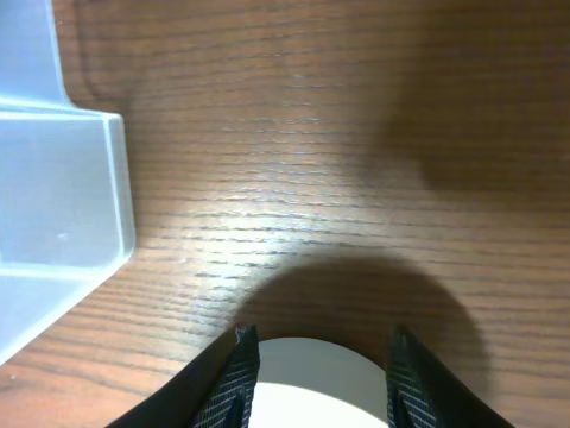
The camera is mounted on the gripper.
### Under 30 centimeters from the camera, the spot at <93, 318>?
Yes

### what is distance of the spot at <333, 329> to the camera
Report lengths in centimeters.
Roughly 15.7 centimeters.

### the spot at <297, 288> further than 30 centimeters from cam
No

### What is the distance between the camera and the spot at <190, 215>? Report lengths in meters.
Somewhere near 0.160 meters.

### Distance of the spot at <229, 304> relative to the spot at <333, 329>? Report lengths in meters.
It comes to 0.045 meters.

